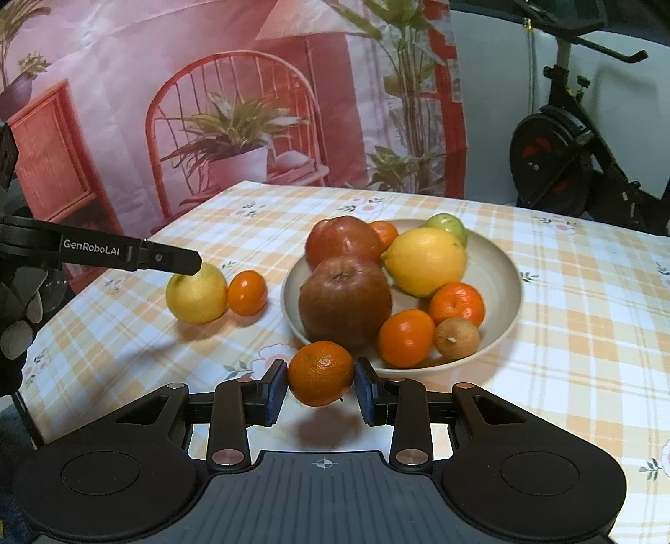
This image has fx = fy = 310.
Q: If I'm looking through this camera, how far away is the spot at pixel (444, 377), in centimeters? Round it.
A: 19
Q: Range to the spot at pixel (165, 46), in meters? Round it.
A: 0.44
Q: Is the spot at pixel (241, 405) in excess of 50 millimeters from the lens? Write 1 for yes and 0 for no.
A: 1
